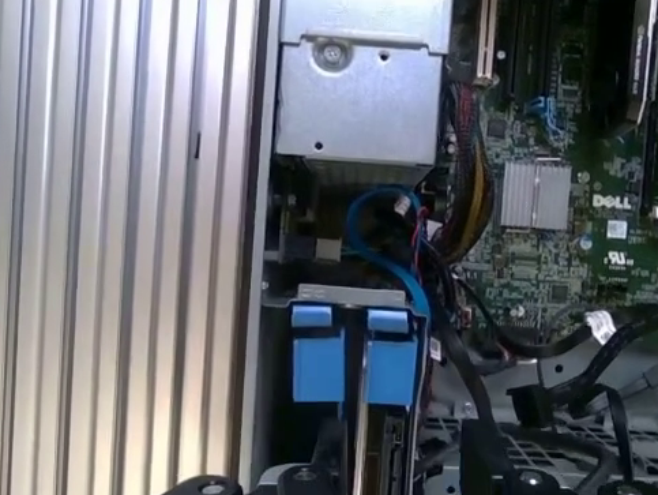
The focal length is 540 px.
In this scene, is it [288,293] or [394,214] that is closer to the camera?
[288,293]

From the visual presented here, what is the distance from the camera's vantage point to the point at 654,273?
1.133ft

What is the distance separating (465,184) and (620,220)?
5.60 inches

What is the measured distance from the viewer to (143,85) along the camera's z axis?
384 mm

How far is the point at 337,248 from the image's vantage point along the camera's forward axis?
275 millimetres

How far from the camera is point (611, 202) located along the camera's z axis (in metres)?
0.346

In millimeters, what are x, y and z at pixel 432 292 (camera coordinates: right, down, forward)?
(53, 23, 273)

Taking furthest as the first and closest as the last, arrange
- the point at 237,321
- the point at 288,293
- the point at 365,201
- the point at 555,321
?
the point at 237,321
the point at 555,321
the point at 365,201
the point at 288,293

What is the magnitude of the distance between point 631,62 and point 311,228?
192 mm

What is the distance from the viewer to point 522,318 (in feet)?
1.143

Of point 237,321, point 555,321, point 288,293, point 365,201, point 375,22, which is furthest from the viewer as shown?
point 237,321

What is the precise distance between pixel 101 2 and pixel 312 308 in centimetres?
29.6

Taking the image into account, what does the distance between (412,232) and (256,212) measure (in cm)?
9.7

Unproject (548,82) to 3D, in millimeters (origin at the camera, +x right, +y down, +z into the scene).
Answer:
(143, -107, 346)

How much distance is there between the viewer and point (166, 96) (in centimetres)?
38.4

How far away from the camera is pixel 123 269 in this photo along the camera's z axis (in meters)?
0.383

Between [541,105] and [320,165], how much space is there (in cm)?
18.6

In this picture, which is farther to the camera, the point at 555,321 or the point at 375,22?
the point at 555,321

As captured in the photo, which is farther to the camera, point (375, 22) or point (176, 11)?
point (176, 11)

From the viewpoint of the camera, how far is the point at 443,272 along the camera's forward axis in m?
0.278

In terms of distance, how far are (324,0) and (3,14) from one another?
0.290m

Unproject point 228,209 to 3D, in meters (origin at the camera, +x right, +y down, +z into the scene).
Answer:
(-0.070, -0.026, 0.382)

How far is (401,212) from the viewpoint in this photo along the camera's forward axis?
0.286m
